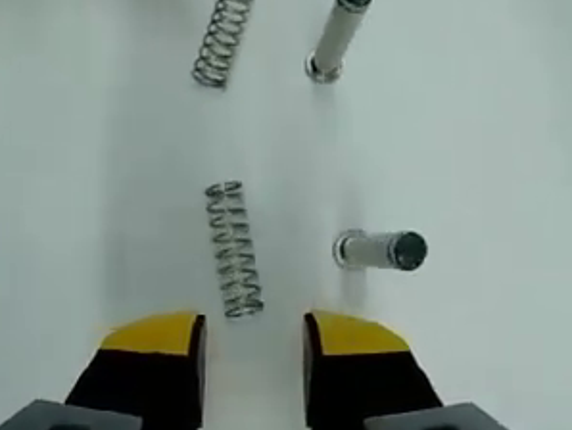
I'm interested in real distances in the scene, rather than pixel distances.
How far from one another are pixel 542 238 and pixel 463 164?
60 mm

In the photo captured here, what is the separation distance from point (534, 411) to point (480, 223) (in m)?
0.111

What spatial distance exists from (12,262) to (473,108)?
0.221m

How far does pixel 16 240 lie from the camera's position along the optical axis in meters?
0.147

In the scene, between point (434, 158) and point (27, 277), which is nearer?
point (27, 277)

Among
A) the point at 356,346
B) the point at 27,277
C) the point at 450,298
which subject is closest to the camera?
the point at 356,346

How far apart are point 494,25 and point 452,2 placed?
0.092 ft

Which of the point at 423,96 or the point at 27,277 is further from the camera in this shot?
the point at 423,96

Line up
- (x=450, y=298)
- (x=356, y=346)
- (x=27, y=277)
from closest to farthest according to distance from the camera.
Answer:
(x=356, y=346)
(x=27, y=277)
(x=450, y=298)

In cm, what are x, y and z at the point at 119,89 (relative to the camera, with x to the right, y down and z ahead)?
(-7.1, -5.3, 15.8)

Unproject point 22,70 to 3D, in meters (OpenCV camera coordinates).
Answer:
(-0.124, -0.064, 0.153)

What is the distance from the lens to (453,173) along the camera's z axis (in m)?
0.172

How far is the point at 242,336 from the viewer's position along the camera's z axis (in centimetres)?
15.5

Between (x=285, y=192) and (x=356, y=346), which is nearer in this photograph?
(x=356, y=346)

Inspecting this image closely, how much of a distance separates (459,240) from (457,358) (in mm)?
53

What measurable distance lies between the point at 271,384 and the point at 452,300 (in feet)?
0.273

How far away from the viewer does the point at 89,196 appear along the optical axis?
0.153 m

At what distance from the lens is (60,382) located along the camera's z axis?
0.144 metres

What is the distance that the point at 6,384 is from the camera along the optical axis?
5.51 inches

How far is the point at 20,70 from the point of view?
15.3cm

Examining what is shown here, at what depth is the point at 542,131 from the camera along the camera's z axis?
18.2 centimetres

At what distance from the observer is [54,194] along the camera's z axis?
151mm

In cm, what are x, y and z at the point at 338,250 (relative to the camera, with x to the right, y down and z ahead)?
(2.1, 1.4, 16.1)
